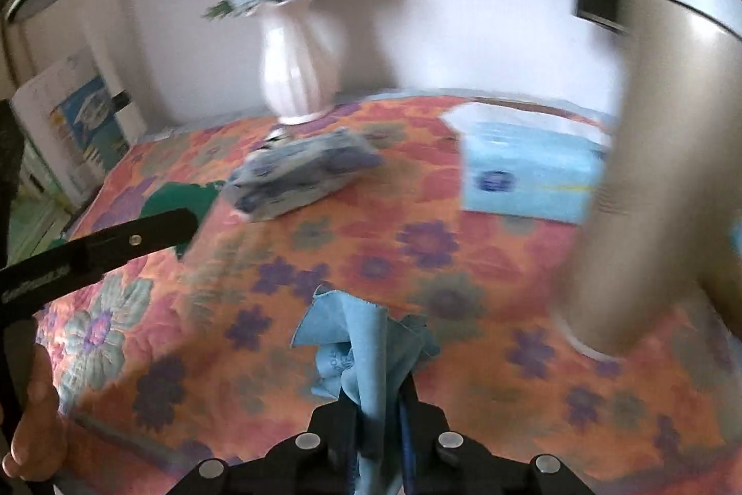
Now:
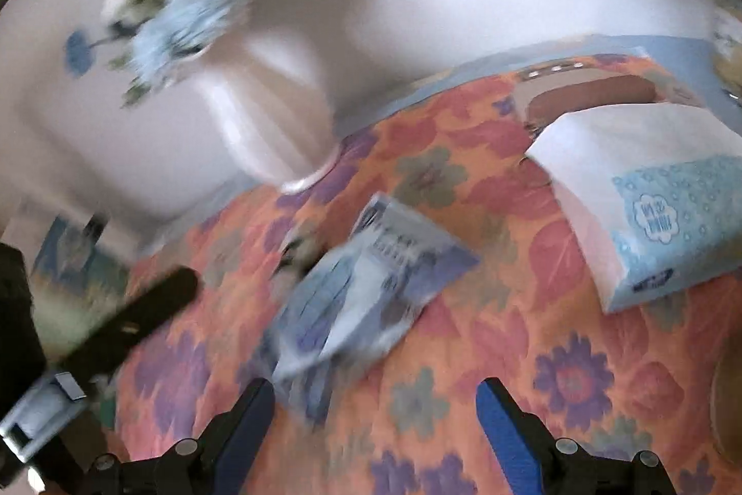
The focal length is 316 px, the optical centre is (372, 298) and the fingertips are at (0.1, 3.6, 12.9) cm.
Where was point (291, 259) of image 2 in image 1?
[267, 146]
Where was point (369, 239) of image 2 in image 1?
[324, 137]
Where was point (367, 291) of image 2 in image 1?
[311, 153]
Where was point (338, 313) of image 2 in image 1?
[287, 161]
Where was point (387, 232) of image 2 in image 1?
[337, 138]
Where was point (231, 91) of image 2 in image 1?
[283, 37]
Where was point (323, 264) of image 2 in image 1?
[288, 144]
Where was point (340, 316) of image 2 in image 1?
[287, 162]
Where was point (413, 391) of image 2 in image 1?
[312, 226]
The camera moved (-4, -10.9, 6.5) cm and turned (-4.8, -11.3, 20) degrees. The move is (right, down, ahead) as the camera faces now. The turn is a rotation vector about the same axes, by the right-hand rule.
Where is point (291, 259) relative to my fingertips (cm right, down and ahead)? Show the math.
Match in image 1: (267, 146)
Lens distortion: too large to triangulate
Depth ≈ 20.8 cm
Right of the camera ≈ -5.6 cm
Down from the camera ≈ -2.7 cm
Offset = (right, down, depth) − fingertips = (-5.6, -2.7, 20.8) − (0.1, 3.6, 12.9) = (-5.7, -6.3, 7.9) cm
Between the fingers? no
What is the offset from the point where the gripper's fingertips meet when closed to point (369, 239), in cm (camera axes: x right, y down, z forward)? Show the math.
Match in image 1: (324, 137)
Lens distortion: too large to triangulate
Depth ≈ 17.0 cm
Right of the camera = (x − centre x) × depth ÷ focal length = (369 − 372) × 17.0 ÷ 316 = -0.2 cm
Down from the camera = (y − centre y) × depth ÷ focal length = (239 − 298) × 17.0 ÷ 316 = -3.2 cm
Offset = (right, down, depth) − fingertips = (-0.2, -3.2, 17.0) − (0.1, 3.6, 12.9) = (-0.3, -6.8, 4.1) cm
Between the fingers? no
